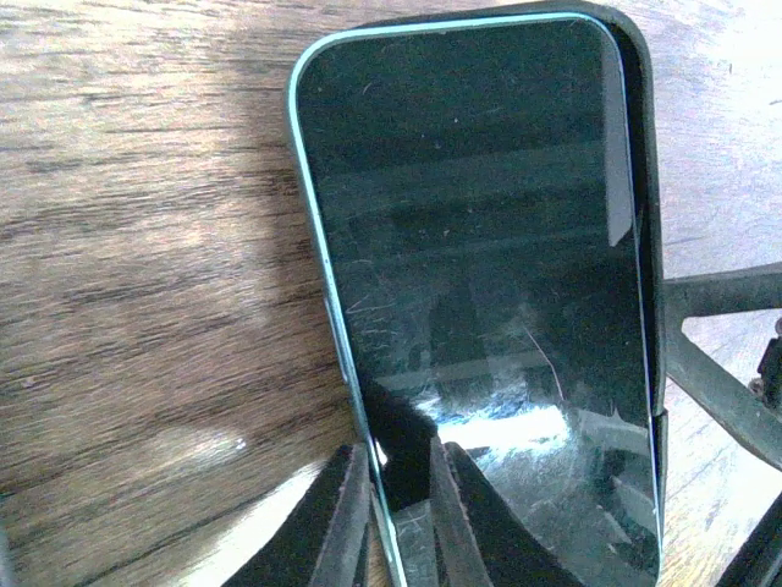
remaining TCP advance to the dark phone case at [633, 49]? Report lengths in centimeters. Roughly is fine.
4cm
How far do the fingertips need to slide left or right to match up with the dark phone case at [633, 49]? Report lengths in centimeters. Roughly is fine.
Right 5cm
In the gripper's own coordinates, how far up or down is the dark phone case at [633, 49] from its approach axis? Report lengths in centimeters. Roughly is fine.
Up 8cm
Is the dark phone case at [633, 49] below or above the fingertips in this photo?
Above
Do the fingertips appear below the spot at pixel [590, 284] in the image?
Yes
